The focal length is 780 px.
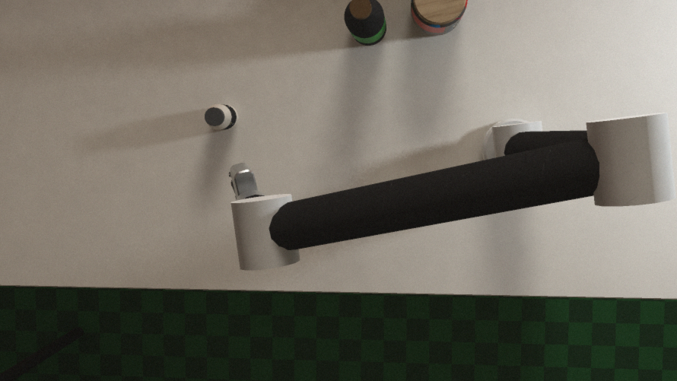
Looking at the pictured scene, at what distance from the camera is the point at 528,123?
46.24 inches

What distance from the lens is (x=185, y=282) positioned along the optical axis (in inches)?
54.11

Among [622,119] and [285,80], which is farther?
[285,80]

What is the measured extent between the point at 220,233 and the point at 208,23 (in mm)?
362

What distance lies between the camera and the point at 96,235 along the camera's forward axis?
4.532 feet

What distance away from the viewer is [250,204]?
3.039ft

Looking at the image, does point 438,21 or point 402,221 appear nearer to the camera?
point 402,221

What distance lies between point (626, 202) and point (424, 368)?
4.463 ft

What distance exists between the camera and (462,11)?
1.17 meters

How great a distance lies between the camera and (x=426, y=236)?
1.33m

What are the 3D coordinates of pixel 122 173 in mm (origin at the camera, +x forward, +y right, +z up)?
(1368, -377, 31)

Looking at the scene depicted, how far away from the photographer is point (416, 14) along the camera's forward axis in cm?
119.2

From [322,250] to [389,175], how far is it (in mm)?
173

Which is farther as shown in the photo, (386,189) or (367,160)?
(367,160)

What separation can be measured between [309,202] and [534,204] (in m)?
0.26

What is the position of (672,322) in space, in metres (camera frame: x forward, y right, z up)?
(1.955, 0.834, -0.329)

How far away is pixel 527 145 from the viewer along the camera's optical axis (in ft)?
3.46
